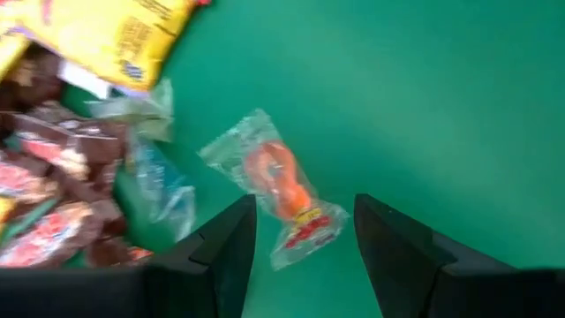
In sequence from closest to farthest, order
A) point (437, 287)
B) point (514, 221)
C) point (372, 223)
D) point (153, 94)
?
point (437, 287) < point (372, 223) < point (514, 221) < point (153, 94)

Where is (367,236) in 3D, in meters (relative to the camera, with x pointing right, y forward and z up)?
(0.029, 0.098, -0.026)

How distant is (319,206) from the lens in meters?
0.135

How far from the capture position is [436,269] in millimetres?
61

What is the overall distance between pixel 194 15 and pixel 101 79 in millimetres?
69

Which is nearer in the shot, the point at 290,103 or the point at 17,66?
the point at 290,103

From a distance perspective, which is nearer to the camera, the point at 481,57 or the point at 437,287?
the point at 437,287

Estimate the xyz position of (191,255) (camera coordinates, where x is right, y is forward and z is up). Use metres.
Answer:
(-0.020, 0.061, -0.020)

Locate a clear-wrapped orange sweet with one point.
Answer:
(284, 192)

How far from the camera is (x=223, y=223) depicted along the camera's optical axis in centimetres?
7.7

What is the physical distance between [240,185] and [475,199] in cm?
10.7

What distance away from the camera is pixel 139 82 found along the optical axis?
0.168 metres

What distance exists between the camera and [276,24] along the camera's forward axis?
0.149 meters

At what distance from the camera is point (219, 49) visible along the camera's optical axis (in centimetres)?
15.9

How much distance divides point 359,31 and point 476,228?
0.101m

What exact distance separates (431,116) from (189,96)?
12.5 cm

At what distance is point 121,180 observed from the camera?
0.554ft

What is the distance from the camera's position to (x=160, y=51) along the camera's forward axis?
0.163m
